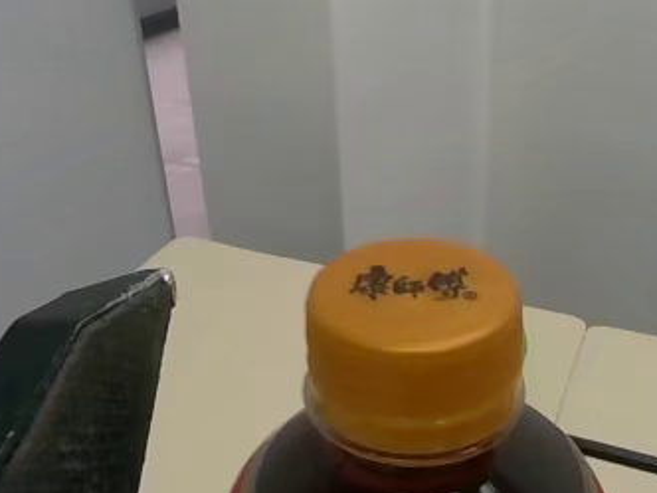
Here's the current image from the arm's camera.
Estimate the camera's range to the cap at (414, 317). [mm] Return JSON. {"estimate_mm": 81}
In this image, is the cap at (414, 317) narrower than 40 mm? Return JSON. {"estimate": true}
